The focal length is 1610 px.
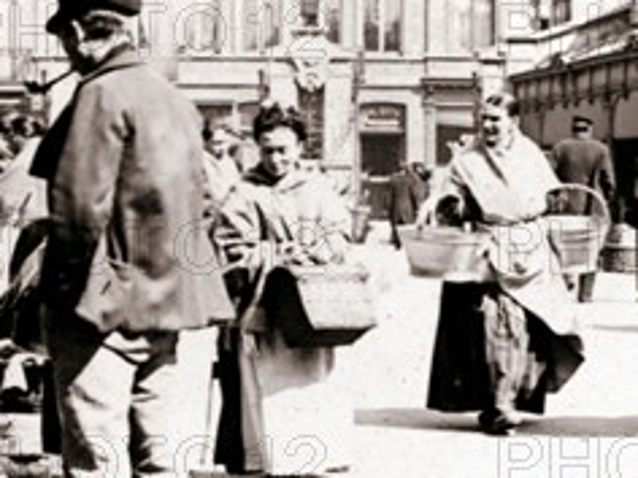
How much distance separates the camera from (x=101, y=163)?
16.3ft

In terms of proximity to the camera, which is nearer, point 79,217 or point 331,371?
point 79,217

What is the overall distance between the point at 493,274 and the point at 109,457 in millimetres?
4562

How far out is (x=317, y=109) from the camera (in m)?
36.7

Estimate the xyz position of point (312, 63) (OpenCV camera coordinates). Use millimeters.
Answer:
(-154, -4025, 36762)

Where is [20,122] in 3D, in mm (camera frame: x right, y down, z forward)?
(-2340, -908, 12475)

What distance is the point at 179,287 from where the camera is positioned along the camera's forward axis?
16.6ft

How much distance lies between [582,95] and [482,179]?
24.2 m

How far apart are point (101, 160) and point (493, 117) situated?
4730 mm

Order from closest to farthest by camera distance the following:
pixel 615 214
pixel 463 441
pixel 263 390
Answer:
1. pixel 263 390
2. pixel 463 441
3. pixel 615 214

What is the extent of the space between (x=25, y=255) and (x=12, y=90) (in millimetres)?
44816

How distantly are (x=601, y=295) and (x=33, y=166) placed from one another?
51.2 ft

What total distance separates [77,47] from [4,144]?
723cm

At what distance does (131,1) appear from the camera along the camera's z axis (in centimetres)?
521

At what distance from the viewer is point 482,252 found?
9.24m

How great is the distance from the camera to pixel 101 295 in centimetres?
493

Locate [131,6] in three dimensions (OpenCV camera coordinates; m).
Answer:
(-0.61, -0.76, 5.21)

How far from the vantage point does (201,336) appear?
16.2 m

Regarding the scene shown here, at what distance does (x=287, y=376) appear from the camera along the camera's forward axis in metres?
7.84

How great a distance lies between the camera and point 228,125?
53.3ft

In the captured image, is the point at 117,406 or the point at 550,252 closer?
the point at 117,406

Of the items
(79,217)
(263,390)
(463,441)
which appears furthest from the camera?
(463,441)
